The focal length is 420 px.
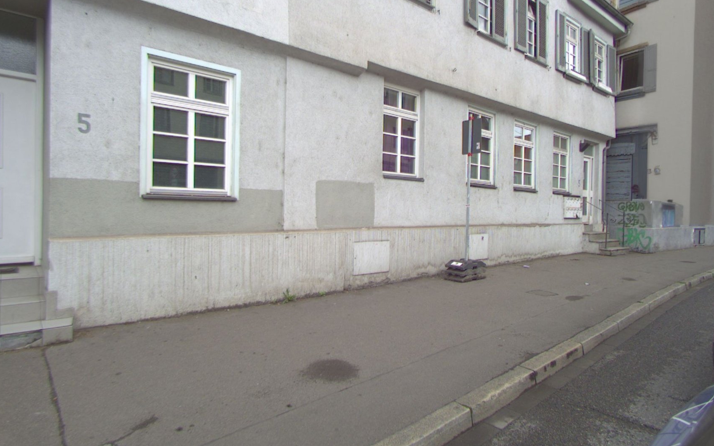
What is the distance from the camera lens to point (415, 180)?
782 centimetres

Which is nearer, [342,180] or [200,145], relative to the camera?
[200,145]

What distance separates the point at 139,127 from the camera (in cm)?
478

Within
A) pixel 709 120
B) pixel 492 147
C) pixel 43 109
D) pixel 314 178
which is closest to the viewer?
pixel 43 109

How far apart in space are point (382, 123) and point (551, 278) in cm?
431

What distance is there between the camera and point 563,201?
11.8 meters

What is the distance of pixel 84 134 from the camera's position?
14.6 feet

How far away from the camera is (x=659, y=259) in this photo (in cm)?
1113

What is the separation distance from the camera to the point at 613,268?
9.51 metres

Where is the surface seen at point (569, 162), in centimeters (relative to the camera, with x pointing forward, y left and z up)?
(1234, -623, 170)

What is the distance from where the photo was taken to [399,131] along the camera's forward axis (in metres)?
7.67

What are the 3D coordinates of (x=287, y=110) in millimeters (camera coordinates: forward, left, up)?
(5980, 997, 1569)

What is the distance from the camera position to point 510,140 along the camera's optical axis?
1001 cm

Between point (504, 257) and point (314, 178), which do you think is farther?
point (504, 257)

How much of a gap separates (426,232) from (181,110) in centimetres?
474

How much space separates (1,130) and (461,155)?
7476 mm

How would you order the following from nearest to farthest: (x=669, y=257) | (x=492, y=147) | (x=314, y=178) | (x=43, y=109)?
(x=43, y=109) → (x=314, y=178) → (x=492, y=147) → (x=669, y=257)

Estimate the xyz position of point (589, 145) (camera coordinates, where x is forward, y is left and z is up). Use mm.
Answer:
(13687, -7580, 2451)

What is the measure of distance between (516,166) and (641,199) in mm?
6099

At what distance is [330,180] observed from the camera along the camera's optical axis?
6.53 metres

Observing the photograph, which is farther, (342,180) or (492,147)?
(492,147)

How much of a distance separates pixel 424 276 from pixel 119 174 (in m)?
5.28

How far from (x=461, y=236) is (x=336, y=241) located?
10.8 feet
